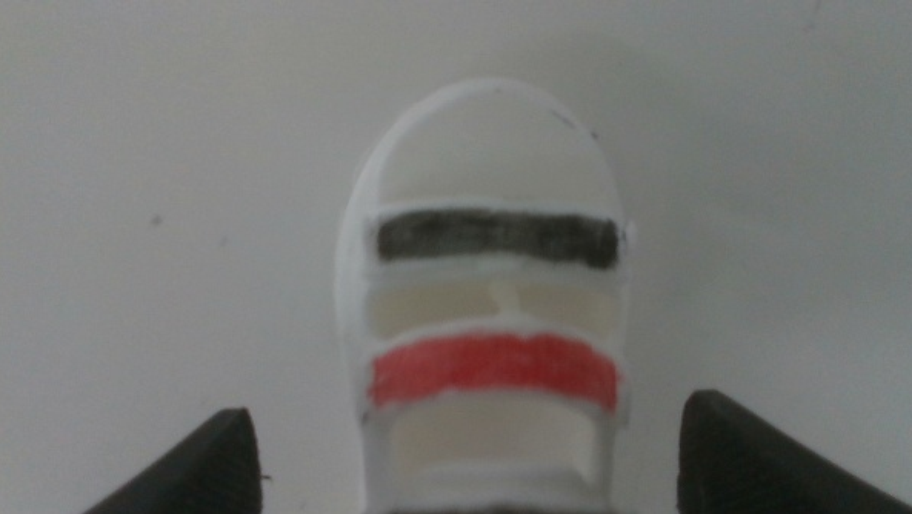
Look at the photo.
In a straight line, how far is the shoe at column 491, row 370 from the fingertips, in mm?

22mm

